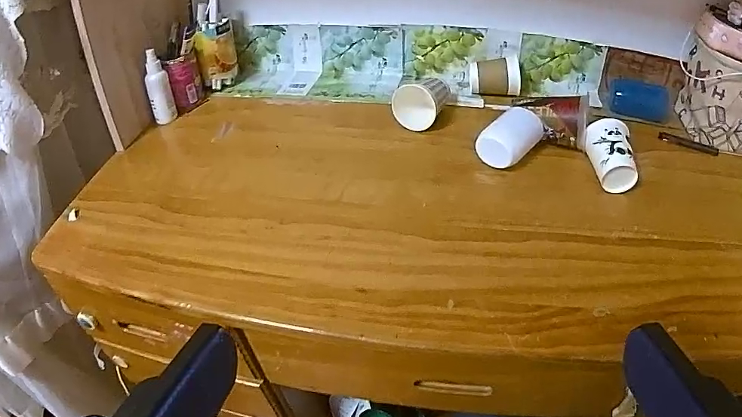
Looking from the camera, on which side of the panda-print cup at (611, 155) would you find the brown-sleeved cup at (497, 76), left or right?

left

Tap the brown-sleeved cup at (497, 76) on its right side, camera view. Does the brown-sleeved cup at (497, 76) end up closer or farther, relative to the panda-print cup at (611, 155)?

farther

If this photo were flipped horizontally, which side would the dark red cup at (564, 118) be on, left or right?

left

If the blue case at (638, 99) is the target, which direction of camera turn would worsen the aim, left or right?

left

